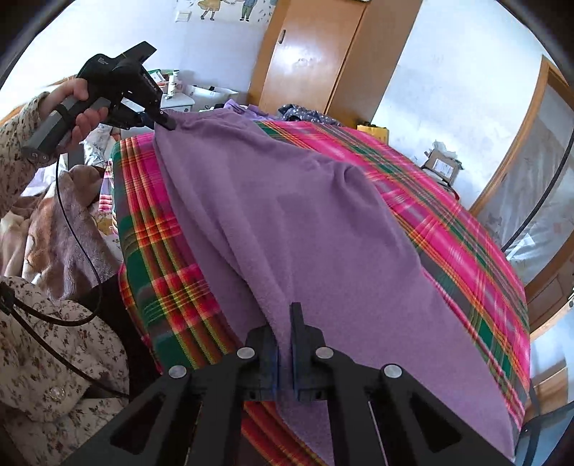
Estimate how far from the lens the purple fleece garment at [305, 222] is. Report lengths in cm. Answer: 18.6 centimeters
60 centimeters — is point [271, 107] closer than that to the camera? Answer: no
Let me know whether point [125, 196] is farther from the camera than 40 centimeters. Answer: no
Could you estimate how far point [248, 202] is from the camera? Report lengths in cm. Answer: 18.5 centimeters
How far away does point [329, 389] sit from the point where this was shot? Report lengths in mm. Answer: 66 millimeters
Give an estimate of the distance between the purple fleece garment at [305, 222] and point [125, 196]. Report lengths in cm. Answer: 18.8 centimeters
